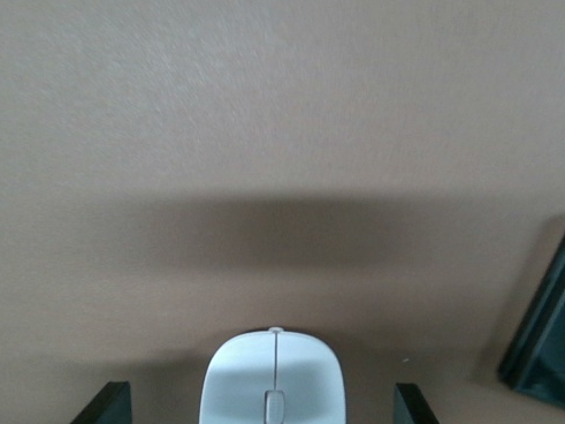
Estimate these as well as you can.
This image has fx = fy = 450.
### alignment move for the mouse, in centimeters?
right by 0.3; down by 0.6

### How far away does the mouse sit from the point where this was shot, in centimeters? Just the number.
17.0

